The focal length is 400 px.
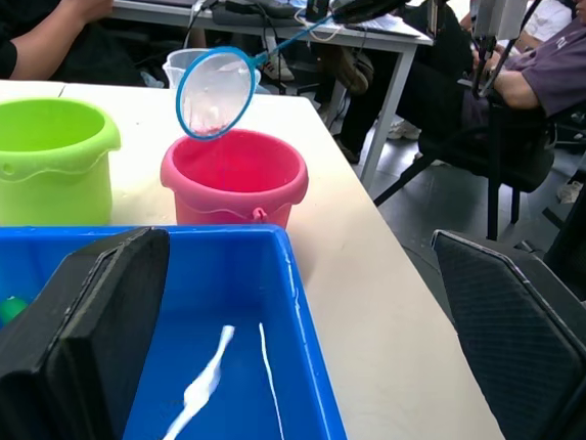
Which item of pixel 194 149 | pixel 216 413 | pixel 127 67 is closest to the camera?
pixel 216 413

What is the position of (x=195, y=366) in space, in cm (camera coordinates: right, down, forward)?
(-6.0, 9.0, 24.7)

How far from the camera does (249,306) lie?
0.950 feet

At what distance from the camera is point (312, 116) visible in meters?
0.659

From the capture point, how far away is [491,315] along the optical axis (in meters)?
0.075

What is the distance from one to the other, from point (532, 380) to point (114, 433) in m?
0.068

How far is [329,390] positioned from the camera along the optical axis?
18.1 cm

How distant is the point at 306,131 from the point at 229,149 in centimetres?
28.3

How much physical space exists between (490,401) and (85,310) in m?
0.074

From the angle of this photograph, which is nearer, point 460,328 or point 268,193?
point 460,328

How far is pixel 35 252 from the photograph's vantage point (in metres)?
0.251

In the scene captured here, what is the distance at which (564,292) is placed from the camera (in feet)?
0.218

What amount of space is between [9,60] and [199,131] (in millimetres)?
701

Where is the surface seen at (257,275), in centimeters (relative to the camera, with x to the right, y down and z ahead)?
(-2.5, 3.8, 28.0)

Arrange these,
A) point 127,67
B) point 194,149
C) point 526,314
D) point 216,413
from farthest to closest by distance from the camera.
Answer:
point 127,67 → point 194,149 → point 216,413 → point 526,314

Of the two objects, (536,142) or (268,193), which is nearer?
(268,193)

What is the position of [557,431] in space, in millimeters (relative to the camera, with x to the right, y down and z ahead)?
(41, 32, 62)

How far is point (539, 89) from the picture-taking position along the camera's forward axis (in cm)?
95.3

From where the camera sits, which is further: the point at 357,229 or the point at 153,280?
the point at 357,229

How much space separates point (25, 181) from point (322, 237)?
0.254 m

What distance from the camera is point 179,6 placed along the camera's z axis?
0.964 meters

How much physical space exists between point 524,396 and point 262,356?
210mm

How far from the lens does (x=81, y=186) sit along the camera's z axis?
30.4 centimetres
